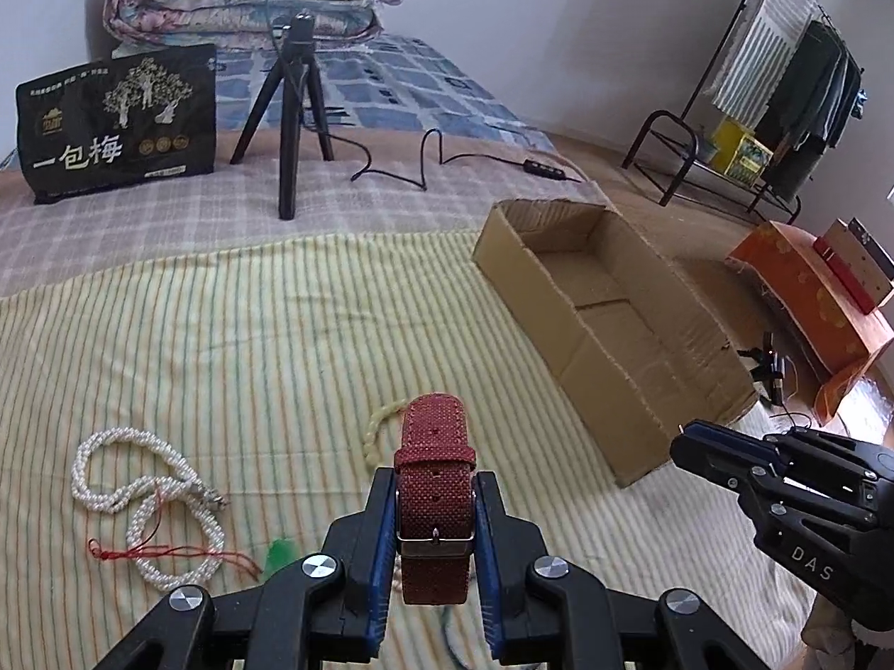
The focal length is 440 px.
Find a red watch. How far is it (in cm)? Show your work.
Location: (436, 461)
Endpoints: (397, 499), (473, 499)
Span in pixels = 473 − 397 = 76 px
Real span ≈ 1.9 cm
Distance = focal length × real span ÷ span in pixels = 440 × 1.9 ÷ 76 = 11.0 cm
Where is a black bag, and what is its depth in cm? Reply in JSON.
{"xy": [136, 118], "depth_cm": 31.5}
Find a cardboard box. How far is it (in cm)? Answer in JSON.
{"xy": [625, 336], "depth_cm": 39.2}
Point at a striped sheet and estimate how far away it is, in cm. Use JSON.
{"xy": [262, 358], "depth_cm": 28.0}
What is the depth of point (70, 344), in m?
0.24
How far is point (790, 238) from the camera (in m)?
1.22
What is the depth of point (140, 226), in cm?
32.6
